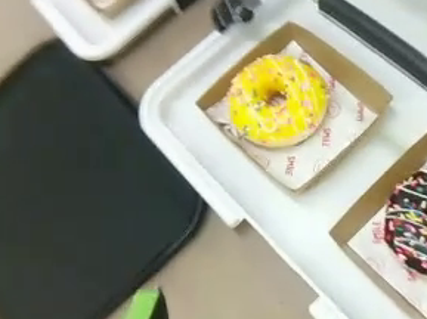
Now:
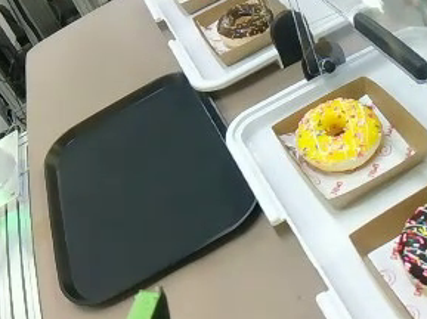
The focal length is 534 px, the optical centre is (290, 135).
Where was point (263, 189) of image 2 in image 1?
[207, 184]
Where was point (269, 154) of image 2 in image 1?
[201, 136]
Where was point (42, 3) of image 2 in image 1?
out of view
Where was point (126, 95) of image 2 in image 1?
[0, 75]
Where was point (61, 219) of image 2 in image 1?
out of view
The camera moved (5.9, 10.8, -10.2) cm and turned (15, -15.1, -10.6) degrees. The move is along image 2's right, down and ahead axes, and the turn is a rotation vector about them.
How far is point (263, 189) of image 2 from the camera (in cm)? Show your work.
Same point in image 1: (207, 184)
Lens distortion: small
Corrected for the turn = (207, 184) rotated by (-15, 15.1, 10.6) degrees = (326, 327)
Shift in y = 327 - 189 = 138 px
Pixels from centre = 327 - 135 = 192 px
Depth = (focal length × move down - pixels from centre × move ahead) / shift = (534 × 10.8 - 192 × (-10.2)) / 138 = (5767.2 - (-1958.4)) / 138 = 7725.6 / 138 = 56.0 cm
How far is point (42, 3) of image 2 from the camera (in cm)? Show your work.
Same point in image 1: out of view, so can't triangulate
Estimated depth ≈ 228.2 cm
